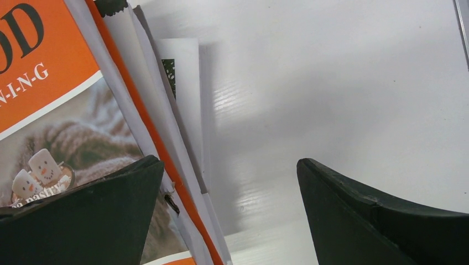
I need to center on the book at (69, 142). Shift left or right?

I'm going with left.

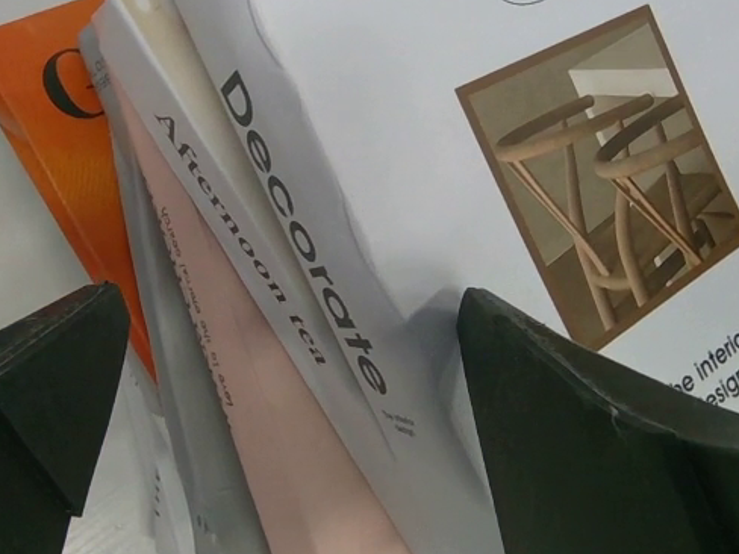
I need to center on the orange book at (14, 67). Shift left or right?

I'm going with left.

